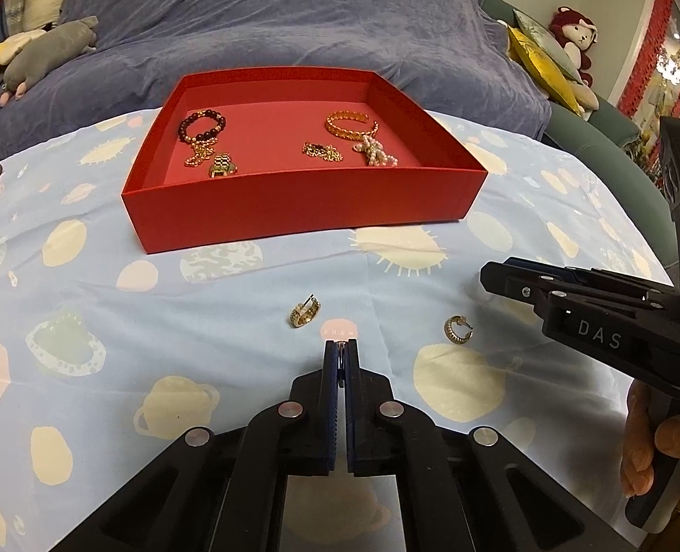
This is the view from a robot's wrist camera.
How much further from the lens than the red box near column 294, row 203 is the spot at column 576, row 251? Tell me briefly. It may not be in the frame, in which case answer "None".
My estimate is 7.7 centimeters.
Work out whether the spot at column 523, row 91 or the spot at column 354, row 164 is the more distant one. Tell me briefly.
The spot at column 523, row 91 is deeper.
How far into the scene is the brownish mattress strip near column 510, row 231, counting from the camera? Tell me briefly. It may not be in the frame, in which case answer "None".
None
